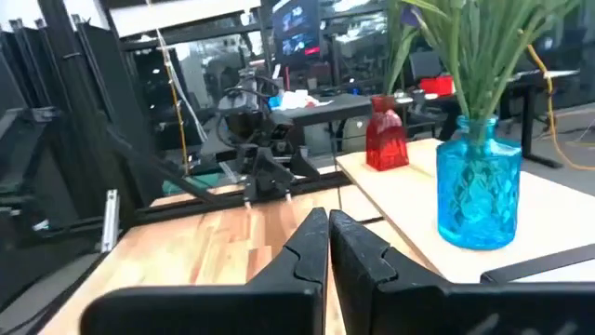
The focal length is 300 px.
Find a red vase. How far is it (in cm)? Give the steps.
Pixel: (387, 157)
Opposite edges: (366, 134), (404, 134)
Size in the image = 404 − 366 = 38 px
Physical size ≈ 5.7 cm
Depth = focal length × physical size ÷ size in the image = 300 × 5.7 ÷ 38 = 45.0 cm
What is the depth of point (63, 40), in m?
0.638
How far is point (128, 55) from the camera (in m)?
3.451
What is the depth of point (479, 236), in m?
0.248
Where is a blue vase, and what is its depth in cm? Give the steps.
Pixel: (480, 158)
Opposite edges: (479, 121), (479, 248)
Size in the image = 248 − 121 = 127 px
Physical size ≈ 10.5 cm
Depth = focal length × physical size ÷ size in the image = 300 × 10.5 ÷ 127 = 24.8 cm
